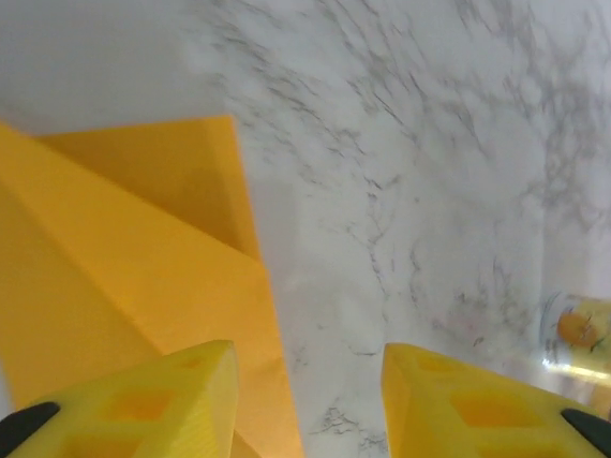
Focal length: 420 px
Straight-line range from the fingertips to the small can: 14 inches.
